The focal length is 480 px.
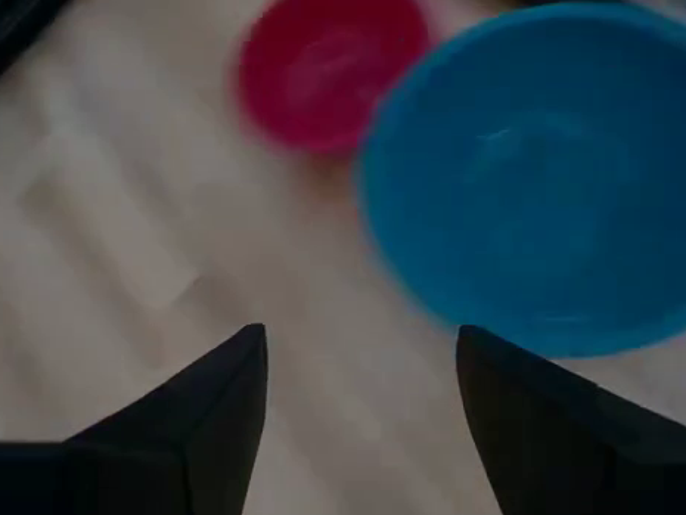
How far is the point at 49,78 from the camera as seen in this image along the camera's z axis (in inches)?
15.76

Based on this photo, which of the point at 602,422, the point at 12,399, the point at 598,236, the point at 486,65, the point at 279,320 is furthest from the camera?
the point at 12,399

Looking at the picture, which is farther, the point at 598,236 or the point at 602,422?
the point at 598,236

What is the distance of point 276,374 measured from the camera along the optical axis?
272mm

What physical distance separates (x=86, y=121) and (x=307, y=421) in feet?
0.97

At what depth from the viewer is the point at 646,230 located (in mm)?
201

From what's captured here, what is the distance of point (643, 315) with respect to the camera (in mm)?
188

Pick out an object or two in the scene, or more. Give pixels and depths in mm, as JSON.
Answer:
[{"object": "blue bowl", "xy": [559, 180], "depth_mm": 243}]

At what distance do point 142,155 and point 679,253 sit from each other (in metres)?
0.33

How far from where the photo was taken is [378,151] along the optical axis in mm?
232

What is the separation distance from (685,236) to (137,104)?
0.36 metres

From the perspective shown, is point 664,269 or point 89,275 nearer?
point 664,269

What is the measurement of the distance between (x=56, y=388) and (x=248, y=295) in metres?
0.15

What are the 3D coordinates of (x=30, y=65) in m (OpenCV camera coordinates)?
(-0.284, -0.174, 0.412)

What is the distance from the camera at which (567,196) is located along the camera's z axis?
23.8 centimetres

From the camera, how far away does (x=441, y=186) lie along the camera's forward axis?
10.22 inches

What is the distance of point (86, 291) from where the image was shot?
1.061 ft

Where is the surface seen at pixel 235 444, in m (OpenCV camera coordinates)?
(-0.018, 0.031, 0.077)
